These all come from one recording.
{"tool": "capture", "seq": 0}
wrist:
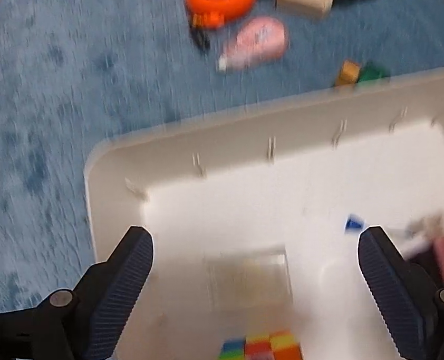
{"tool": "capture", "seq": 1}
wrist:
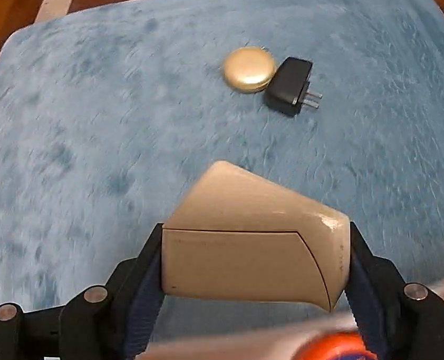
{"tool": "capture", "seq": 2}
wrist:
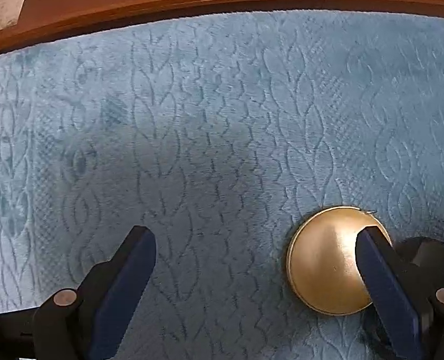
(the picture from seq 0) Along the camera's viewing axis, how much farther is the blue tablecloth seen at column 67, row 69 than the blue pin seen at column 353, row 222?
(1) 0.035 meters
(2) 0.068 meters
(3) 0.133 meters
(2) 0.068 meters
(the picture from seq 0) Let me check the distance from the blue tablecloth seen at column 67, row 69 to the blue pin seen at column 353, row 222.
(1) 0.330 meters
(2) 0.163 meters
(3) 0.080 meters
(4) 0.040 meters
(1) 0.330 meters
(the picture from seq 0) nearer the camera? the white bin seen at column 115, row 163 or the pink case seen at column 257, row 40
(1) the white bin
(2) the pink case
(1) the white bin
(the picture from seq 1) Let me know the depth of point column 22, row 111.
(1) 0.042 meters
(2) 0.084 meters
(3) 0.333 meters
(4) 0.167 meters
(3) 0.333 meters
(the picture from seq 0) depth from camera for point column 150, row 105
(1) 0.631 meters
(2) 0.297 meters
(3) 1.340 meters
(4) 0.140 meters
(2) 0.297 meters
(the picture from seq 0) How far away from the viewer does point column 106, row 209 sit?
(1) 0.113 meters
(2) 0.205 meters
(2) 0.205 meters
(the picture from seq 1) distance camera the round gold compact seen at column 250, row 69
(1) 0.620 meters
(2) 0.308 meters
(2) 0.308 meters
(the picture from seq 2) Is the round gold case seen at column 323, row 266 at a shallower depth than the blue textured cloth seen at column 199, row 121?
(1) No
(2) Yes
(2) Yes
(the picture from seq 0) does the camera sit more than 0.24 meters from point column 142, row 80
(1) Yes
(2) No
(1) Yes
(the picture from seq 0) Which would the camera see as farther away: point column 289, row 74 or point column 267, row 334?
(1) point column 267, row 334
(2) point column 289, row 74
(2) point column 289, row 74
